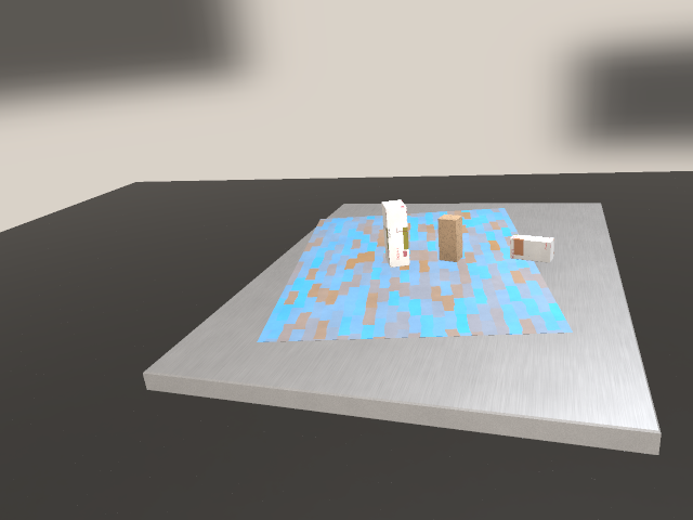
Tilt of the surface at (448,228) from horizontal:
90°
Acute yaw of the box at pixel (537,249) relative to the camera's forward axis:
56°
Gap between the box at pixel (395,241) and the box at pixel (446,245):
57 millimeters
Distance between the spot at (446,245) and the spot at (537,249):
157 millimeters
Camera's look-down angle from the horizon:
20°
